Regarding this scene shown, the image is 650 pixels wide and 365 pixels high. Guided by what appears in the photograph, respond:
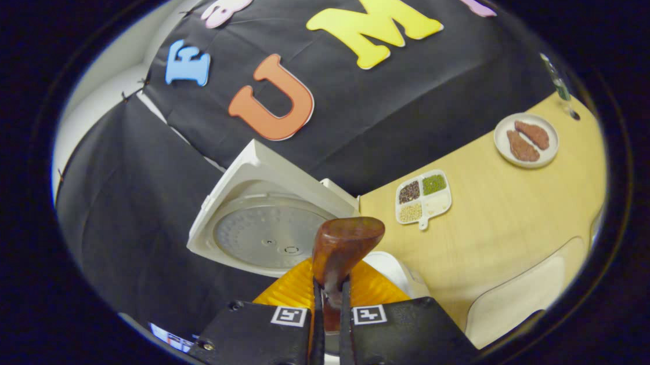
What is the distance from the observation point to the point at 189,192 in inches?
25.01

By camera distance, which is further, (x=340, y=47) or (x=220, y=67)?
(x=220, y=67)

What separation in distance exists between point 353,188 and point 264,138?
0.412 meters

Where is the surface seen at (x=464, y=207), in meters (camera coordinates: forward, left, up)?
(0.343, -0.325, -0.065)

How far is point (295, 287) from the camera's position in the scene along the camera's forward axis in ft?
0.304

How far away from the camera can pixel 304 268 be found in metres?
0.118

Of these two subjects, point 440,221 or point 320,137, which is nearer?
point 440,221

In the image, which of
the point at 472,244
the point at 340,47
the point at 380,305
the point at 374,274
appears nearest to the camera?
the point at 380,305

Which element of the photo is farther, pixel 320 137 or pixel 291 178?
pixel 320 137

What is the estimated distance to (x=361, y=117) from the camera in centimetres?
56.8

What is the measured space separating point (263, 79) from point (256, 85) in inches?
1.43

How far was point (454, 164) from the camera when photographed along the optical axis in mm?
447

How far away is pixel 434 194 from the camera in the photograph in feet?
1.407

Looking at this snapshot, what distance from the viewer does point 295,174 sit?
0.555 feet

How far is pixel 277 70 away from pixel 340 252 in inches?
25.85

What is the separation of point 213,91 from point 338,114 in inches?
19.88

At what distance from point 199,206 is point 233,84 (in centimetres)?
57.7

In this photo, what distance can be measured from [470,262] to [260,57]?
2.854ft

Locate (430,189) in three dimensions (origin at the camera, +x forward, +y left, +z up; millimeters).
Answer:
(451, -286, -22)

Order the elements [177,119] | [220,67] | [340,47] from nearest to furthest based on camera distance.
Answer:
[340,47] → [220,67] → [177,119]

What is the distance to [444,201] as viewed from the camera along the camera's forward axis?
0.390m

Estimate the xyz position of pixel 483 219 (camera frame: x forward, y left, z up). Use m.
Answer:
(0.282, -0.335, -0.090)

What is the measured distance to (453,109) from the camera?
1.487 feet
